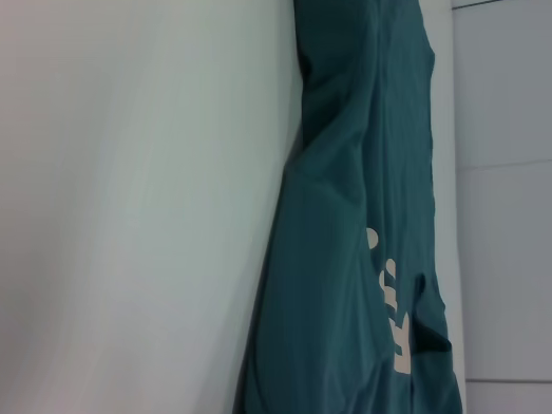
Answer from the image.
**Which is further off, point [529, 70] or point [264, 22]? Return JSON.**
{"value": "point [529, 70]"}

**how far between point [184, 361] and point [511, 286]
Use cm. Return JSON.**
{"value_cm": 94.4}

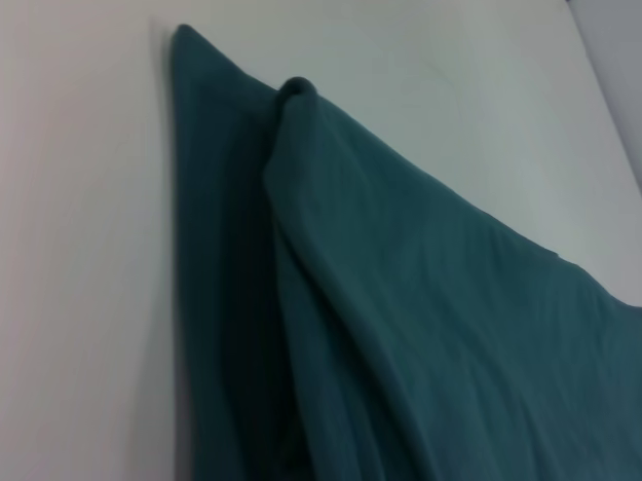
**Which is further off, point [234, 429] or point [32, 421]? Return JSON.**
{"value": "point [234, 429]"}

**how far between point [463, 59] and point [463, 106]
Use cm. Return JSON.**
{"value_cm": 6.9}

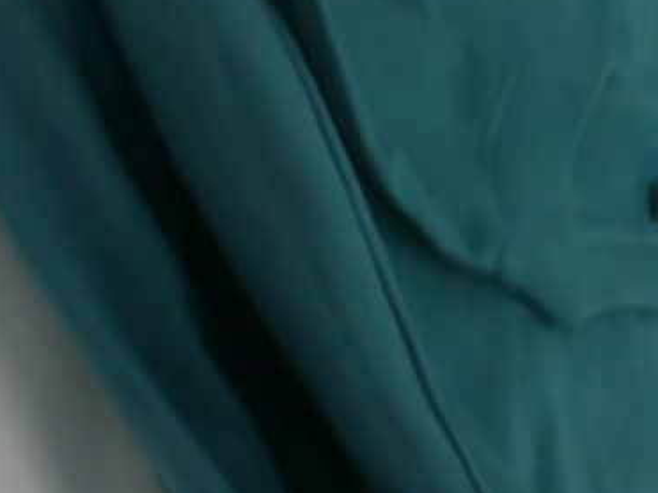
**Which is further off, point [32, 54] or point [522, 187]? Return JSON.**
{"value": "point [522, 187]"}

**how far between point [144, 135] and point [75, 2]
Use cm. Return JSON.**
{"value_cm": 3.1}

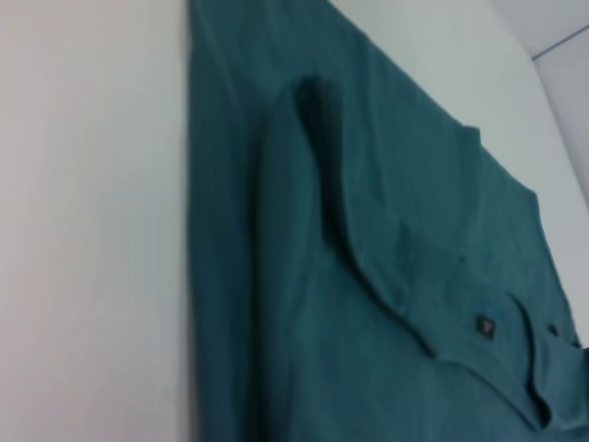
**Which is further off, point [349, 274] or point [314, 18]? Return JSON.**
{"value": "point [314, 18]"}

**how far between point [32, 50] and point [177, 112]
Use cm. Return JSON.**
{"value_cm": 6.8}

